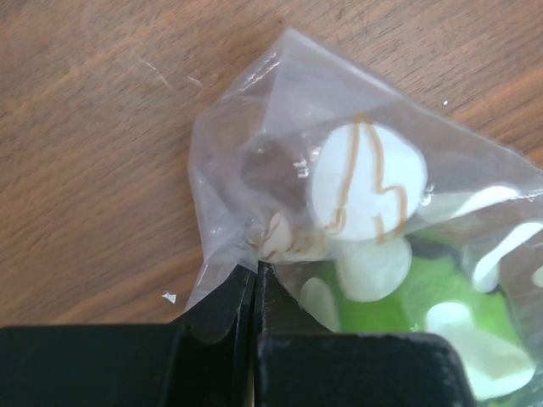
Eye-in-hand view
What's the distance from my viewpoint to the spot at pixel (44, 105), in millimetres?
126 mm.
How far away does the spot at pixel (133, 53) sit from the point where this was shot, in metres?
0.121 m.
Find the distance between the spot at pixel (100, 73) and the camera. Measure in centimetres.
12.3 cm.
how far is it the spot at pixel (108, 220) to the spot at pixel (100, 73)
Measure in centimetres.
6.4 cm.
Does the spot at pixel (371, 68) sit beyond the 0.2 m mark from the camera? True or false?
False.
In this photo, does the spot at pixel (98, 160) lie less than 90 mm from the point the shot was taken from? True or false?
False.
